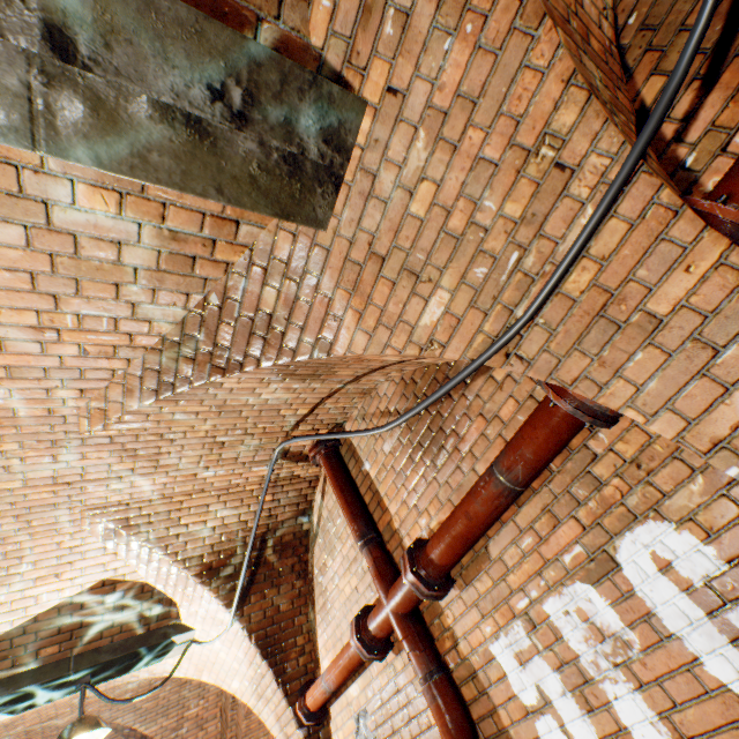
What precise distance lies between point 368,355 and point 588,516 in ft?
4.46

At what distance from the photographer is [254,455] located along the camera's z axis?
11.1ft

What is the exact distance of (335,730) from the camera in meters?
3.64

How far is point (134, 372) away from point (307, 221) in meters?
1.45

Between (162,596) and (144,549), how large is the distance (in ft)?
2.74

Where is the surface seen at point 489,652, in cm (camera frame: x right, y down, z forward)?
(72, 171, 222)

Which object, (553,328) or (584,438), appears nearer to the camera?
(553,328)

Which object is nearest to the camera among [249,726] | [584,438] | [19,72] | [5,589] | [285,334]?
[19,72]

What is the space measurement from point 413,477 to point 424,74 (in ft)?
7.90

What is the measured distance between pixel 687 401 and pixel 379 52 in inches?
68.6

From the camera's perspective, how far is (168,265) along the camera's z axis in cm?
182

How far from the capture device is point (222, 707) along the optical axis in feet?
21.3

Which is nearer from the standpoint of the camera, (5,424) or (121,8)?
(121,8)

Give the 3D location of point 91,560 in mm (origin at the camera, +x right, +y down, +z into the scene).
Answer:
(-2381, 1638, 3168)

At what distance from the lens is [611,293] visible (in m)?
1.41

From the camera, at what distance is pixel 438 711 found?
7.51 ft

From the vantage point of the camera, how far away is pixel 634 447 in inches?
64.6

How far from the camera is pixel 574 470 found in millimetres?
1848

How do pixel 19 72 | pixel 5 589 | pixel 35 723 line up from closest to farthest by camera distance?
1. pixel 19 72
2. pixel 5 589
3. pixel 35 723

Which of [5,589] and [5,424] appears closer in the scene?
[5,424]

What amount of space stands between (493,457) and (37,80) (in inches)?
98.9

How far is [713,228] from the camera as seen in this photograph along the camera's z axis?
124cm

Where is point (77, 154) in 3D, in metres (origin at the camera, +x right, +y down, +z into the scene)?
(-0.99, -0.73, 1.25)
